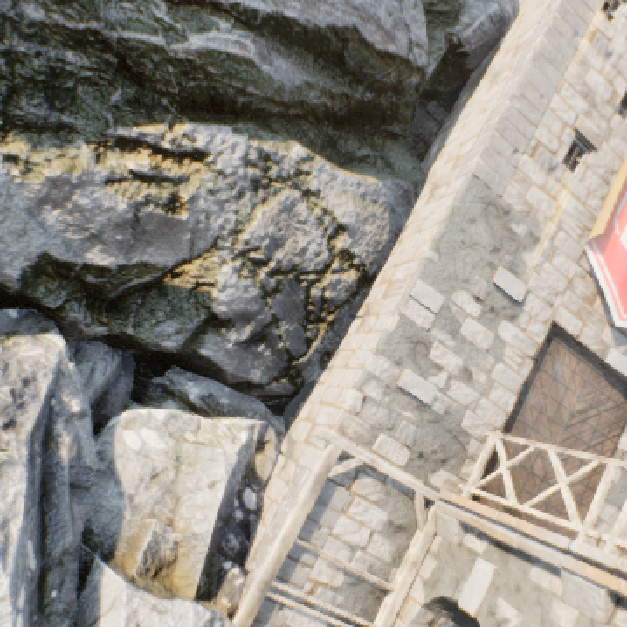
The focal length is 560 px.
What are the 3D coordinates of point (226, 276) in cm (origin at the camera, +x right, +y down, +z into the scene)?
(-141, -58, 954)

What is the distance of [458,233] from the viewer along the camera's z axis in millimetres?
10006

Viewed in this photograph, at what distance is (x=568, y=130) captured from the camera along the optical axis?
11.0 m

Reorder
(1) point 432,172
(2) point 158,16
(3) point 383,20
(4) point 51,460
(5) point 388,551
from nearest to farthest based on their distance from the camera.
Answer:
(4) point 51,460 → (2) point 158,16 → (5) point 388,551 → (3) point 383,20 → (1) point 432,172

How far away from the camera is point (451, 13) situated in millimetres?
12504

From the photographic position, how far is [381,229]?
1137cm

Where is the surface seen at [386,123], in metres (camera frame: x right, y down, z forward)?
(1.65, -4.09, 12.36)

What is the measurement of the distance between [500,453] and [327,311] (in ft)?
13.6

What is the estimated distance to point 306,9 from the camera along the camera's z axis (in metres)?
9.85

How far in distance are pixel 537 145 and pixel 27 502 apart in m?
10.2

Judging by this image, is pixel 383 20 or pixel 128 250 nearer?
pixel 128 250

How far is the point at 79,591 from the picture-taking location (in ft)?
23.6

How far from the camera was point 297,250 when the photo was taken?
10.3 meters

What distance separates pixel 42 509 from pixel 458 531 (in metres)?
5.90

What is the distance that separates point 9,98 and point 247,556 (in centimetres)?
740

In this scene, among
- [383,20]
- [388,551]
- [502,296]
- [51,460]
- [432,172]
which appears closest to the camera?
[51,460]

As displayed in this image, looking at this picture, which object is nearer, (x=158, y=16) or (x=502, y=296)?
(x=158, y=16)

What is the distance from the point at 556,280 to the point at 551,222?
113 centimetres

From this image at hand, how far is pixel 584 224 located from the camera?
1100cm

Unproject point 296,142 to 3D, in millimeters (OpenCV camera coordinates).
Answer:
(-258, -3022, 10316)

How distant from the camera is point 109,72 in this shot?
8486mm

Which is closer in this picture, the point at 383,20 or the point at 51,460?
the point at 51,460

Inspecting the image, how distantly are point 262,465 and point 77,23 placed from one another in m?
7.28
